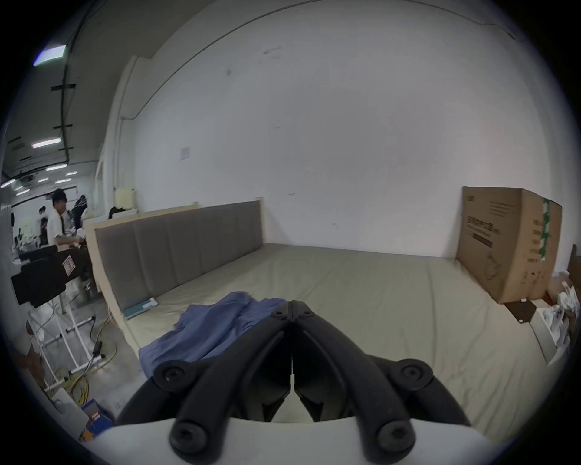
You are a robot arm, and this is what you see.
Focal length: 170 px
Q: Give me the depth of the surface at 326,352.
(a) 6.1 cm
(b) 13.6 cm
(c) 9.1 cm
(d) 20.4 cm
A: a
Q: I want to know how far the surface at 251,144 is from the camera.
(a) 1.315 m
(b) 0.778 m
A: a
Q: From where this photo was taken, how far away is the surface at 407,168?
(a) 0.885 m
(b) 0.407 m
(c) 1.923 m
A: a
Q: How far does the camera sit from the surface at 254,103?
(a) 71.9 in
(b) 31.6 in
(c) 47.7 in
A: c
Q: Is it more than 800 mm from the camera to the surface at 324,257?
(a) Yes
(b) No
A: a
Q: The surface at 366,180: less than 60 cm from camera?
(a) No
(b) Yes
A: a
